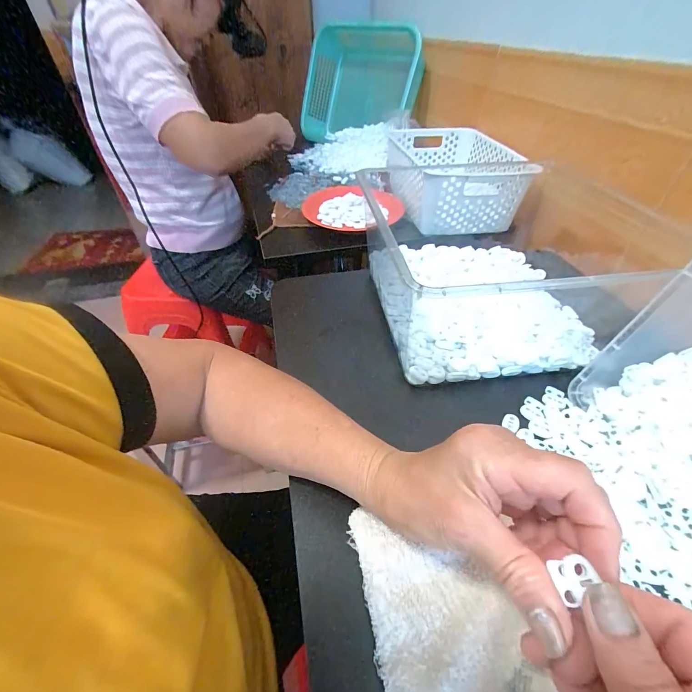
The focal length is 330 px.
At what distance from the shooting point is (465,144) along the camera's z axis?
77.4cm

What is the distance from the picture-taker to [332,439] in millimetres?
243

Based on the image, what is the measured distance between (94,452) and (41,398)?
4.7 cm

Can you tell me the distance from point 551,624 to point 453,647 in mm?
84

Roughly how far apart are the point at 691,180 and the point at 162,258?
94.5 centimetres

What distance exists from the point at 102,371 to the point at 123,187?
2.350 ft

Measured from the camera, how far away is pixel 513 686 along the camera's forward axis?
0.615ft

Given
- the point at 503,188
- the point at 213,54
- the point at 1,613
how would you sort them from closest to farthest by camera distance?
the point at 1,613 < the point at 503,188 < the point at 213,54

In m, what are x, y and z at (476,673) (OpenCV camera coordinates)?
(0.075, 0.190, 0.186)

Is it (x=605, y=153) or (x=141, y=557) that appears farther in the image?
(x=605, y=153)

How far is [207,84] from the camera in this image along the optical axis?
0.798m

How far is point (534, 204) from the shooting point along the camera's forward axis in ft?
1.948

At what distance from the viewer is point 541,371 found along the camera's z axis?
374 millimetres

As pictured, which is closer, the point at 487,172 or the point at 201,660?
the point at 201,660

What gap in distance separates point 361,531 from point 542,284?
9.28 inches

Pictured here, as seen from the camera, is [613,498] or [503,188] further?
[503,188]

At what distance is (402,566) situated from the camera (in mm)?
229

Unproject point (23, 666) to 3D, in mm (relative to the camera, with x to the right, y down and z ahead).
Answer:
(-138, 138, 138)

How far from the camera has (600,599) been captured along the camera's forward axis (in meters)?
0.139

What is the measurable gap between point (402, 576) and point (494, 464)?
12.1 centimetres

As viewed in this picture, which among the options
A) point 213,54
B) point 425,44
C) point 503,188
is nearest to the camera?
point 503,188

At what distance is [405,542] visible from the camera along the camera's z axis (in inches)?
9.34

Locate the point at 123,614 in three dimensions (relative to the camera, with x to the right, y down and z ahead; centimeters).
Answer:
(-12.2, 14.8, 17.7)
